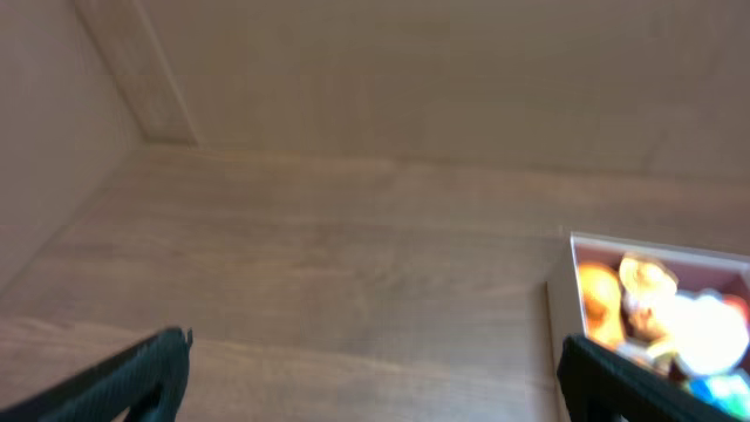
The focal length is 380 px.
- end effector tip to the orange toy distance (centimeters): 43.3
